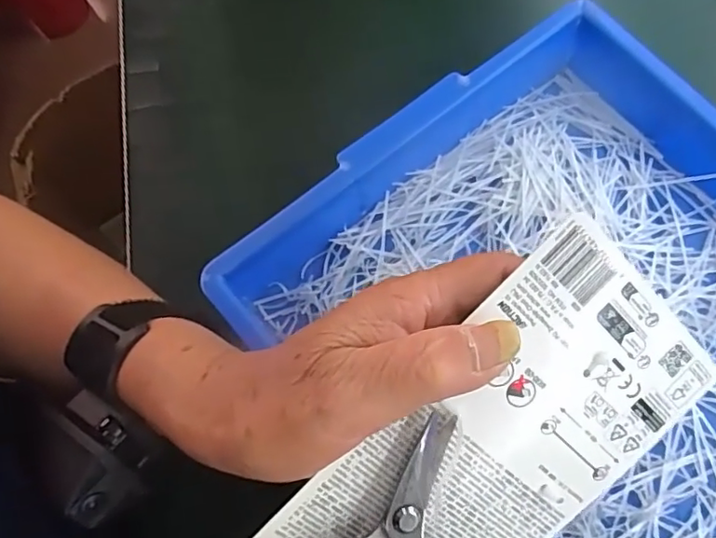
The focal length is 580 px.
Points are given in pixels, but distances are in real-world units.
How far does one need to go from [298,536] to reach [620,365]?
137mm

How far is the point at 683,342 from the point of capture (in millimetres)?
212

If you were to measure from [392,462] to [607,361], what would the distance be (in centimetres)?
9.0

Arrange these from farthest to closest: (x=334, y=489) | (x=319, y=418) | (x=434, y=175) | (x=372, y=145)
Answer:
(x=434, y=175)
(x=372, y=145)
(x=334, y=489)
(x=319, y=418)

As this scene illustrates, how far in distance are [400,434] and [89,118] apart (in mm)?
762

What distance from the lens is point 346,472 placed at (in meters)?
0.213

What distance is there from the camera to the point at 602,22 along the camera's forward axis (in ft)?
1.098

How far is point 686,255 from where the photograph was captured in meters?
0.322

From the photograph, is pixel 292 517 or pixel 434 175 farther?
pixel 434 175

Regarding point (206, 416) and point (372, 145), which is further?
point (372, 145)

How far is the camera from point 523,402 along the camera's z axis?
0.212 m

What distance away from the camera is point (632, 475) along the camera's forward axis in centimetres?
28.3

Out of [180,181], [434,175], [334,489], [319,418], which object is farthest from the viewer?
[180,181]

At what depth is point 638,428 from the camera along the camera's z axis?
0.721 feet

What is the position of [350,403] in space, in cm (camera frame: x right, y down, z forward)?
(-0.2, 4.4, 19.0)

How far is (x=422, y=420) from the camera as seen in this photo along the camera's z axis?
21.1 centimetres

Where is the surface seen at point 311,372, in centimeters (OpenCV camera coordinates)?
(-1.5, 3.5, 19.9)

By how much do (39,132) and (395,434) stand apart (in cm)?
77.6

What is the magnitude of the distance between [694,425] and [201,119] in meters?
0.361

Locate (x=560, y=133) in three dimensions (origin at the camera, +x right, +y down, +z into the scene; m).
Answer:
(0.128, -0.084, 0.354)

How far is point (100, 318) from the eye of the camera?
0.273 meters
